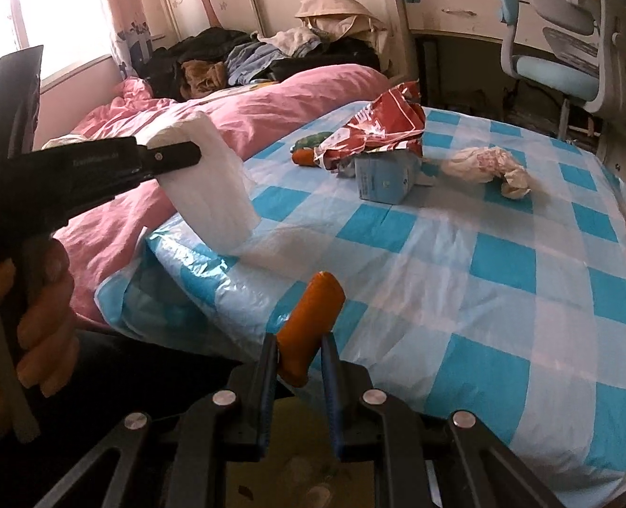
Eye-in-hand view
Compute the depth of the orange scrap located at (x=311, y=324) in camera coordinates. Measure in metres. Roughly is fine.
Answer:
0.12 m
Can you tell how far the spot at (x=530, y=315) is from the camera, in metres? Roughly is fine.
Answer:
0.15 m
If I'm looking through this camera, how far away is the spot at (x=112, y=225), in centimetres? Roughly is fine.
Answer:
30 cm
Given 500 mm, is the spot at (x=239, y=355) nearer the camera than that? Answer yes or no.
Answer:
yes
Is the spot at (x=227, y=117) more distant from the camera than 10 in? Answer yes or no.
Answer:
yes
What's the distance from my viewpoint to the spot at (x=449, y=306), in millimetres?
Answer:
169 mm
